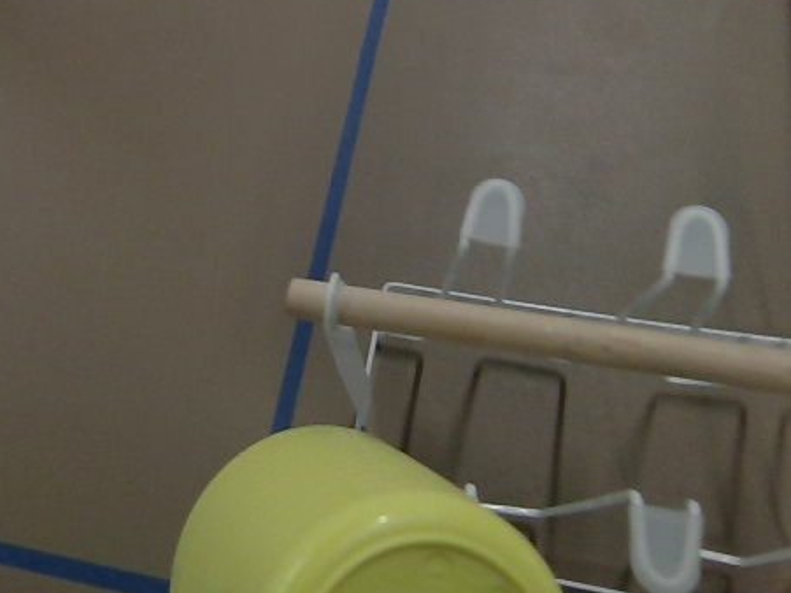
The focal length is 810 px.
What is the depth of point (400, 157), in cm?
48.2
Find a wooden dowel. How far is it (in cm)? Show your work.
Location: (507, 330)
Edge pixels: (607, 365), (613, 323)
Size in pixels = sqrt((613 - 607)^2 + (365 - 323)^2) = 42 px
Actual size ≈ 1.3 cm
Distance from the camera = focal length * actual size / size in pixels = 810 * 1.3 / 42 = 25.1 cm
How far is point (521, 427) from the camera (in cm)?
40.2
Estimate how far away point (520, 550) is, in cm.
14.1
